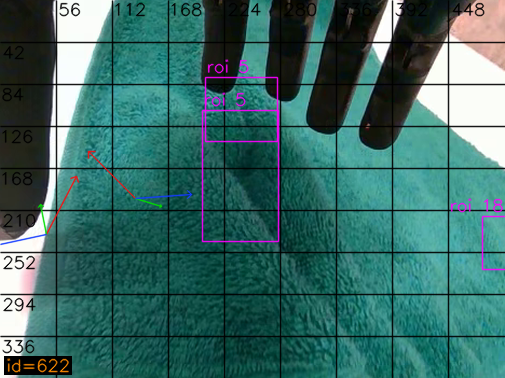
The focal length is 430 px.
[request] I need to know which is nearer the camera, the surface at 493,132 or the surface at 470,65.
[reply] the surface at 493,132
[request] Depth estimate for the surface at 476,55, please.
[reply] ~70.5 centimetres
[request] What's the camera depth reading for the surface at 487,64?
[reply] ~68.8 centimetres
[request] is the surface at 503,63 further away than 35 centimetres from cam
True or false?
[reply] true
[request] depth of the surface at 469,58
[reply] ~65.2 centimetres
